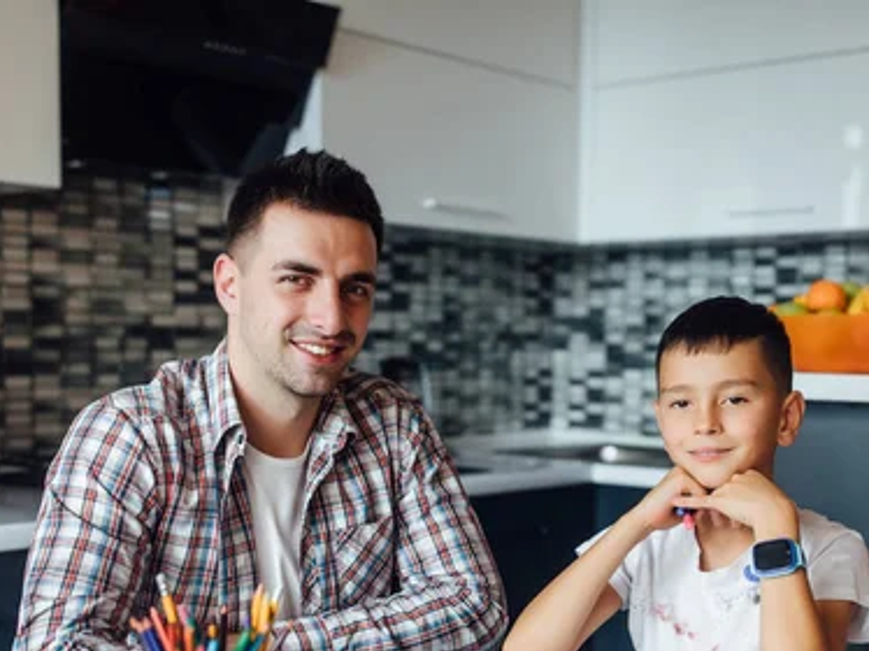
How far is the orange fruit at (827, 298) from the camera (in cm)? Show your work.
Opposite edges: (802, 298), (848, 298)
True size: about 7.7 cm
Apparent size = 848 - 802 = 46 px
Focal length: about 1300 px
Depth = focal length * true size / apparent size = 1300 * 7.7 / 46 = 217.6 cm
